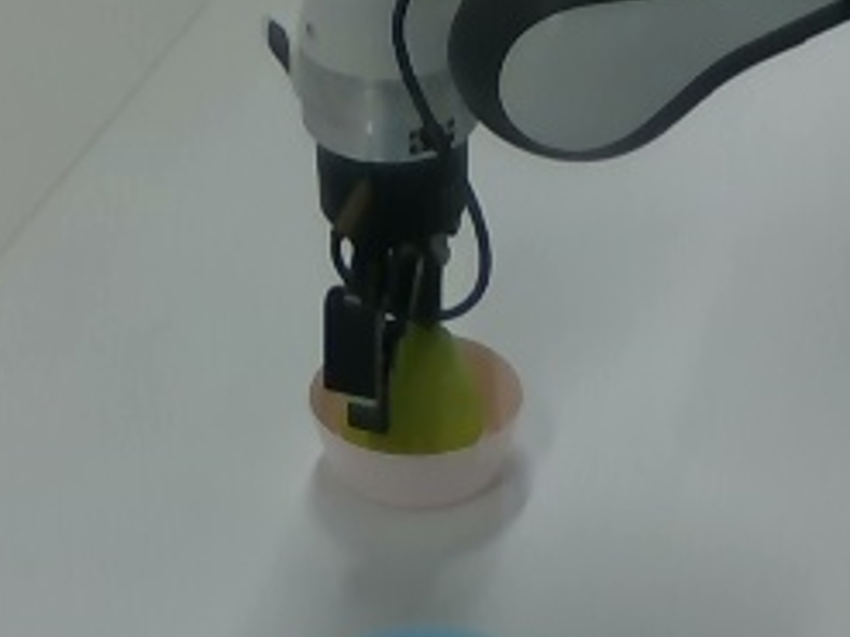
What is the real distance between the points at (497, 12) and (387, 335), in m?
0.248
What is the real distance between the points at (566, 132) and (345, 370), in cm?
24.2
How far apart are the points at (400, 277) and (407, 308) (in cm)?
1.6
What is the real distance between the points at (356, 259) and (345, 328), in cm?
3.6
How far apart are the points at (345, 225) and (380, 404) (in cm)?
10.3
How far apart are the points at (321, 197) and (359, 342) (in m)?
0.073
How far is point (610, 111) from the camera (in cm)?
83.0
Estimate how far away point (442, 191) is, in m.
0.995
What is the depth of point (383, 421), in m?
1.070
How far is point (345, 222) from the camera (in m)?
1.010
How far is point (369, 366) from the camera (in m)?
1.016
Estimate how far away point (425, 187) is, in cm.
98.8
